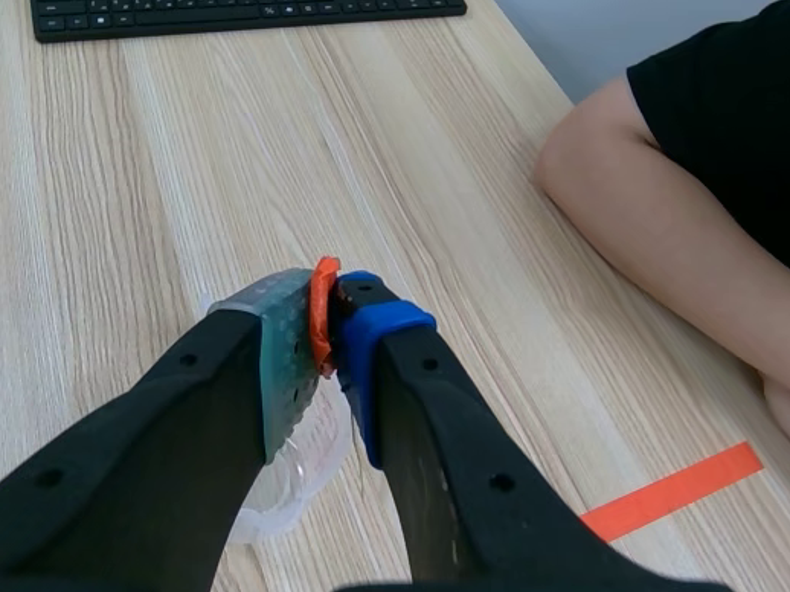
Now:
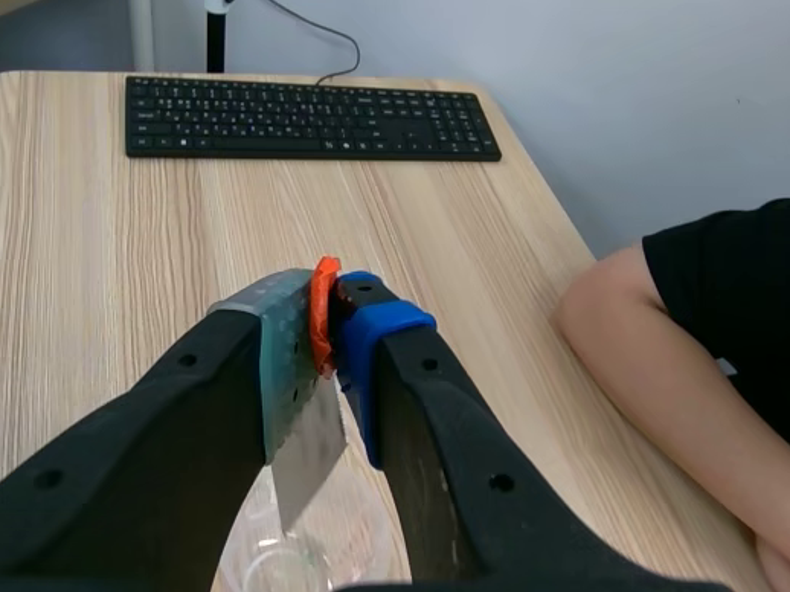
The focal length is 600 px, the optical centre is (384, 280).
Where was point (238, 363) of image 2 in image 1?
on the gripper
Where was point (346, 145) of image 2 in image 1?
[289, 9]
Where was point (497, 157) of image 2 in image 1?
[462, 10]
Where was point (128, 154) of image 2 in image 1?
[39, 39]
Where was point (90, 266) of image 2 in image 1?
[6, 163]
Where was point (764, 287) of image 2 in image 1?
[768, 101]
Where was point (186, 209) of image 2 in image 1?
[112, 94]
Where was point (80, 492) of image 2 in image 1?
on the gripper
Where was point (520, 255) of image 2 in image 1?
[494, 113]
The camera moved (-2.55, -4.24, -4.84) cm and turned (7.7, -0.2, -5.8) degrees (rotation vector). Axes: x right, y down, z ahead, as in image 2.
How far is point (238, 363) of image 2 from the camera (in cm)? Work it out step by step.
Same point in image 1: it moves with the camera, so can't triangulate
Depth: about 9.3 cm
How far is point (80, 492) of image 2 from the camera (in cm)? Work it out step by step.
Same point in image 1: it moves with the camera, so can't triangulate
Depth: about 6.2 cm
